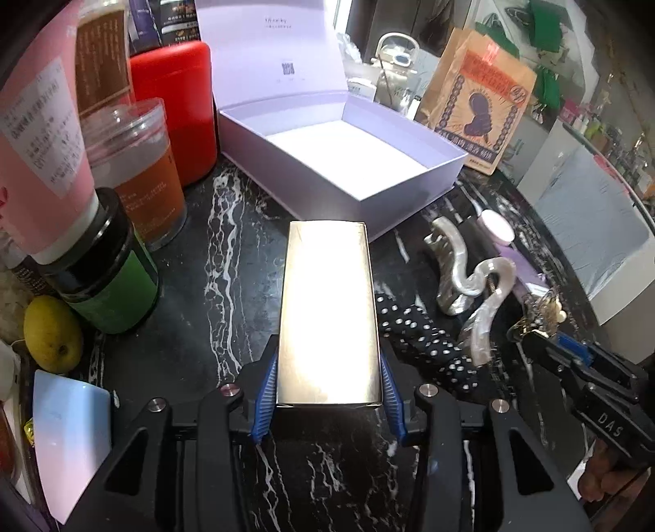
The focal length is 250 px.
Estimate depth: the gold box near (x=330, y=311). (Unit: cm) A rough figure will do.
11cm
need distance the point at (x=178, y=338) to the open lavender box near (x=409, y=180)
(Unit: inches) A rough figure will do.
8in
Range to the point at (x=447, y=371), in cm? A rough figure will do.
14cm
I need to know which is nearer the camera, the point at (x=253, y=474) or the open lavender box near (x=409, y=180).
The point at (x=253, y=474)
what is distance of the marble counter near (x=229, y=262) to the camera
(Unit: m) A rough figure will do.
0.18m
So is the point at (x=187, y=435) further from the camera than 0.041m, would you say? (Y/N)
Y
